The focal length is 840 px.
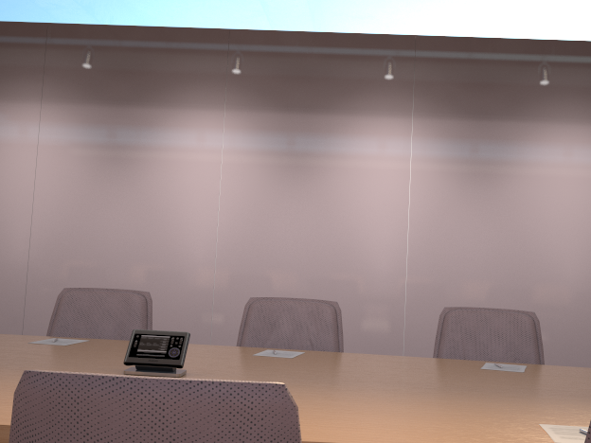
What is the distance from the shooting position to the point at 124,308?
4.29 metres

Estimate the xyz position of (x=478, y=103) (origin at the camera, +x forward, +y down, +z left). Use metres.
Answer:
(6.78, -0.96, -1.50)

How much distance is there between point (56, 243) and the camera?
277 inches

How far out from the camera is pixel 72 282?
701 centimetres

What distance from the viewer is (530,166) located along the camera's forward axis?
6.72 metres

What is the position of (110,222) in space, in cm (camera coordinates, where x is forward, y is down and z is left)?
(701, 1, 152)

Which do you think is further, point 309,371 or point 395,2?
point 395,2

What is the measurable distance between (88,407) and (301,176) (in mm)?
5540

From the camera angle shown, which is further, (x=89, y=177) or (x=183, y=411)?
(x=89, y=177)

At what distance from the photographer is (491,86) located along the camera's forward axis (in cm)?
678

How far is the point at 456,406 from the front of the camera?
245 centimetres

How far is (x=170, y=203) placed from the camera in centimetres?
697

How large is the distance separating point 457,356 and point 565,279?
2.93m

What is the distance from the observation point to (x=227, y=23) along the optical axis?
734cm

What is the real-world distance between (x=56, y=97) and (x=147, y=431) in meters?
6.14

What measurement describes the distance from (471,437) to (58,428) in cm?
102

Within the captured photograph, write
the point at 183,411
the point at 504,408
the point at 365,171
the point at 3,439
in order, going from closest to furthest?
the point at 183,411 → the point at 3,439 → the point at 504,408 → the point at 365,171

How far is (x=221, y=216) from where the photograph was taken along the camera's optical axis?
6.93 m

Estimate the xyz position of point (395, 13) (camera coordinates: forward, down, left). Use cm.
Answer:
(721, -181, -87)

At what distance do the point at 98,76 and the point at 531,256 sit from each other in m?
3.88

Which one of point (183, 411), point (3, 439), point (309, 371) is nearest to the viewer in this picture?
point (183, 411)

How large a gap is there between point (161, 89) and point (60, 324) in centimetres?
320

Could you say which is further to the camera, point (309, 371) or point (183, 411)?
point (309, 371)
